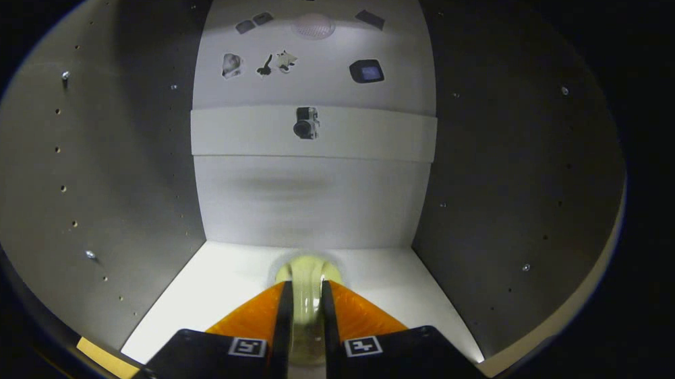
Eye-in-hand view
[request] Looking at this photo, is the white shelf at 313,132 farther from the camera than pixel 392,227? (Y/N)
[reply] N
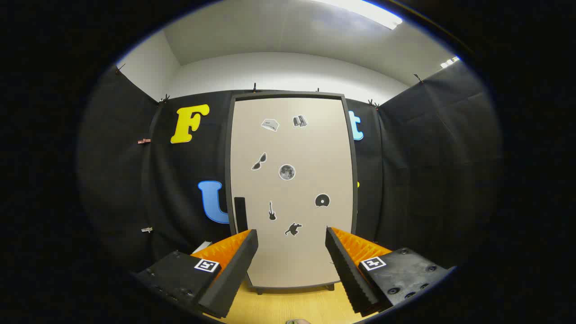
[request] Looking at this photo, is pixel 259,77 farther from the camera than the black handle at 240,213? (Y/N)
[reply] Y
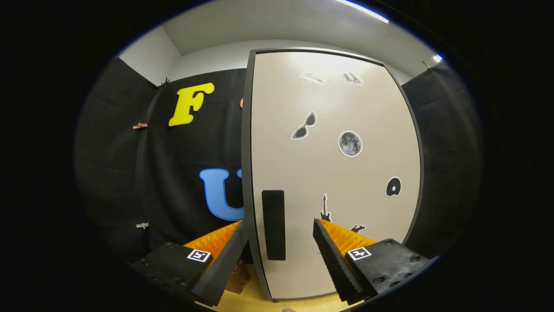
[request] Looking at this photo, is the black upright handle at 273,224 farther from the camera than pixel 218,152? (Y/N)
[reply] N
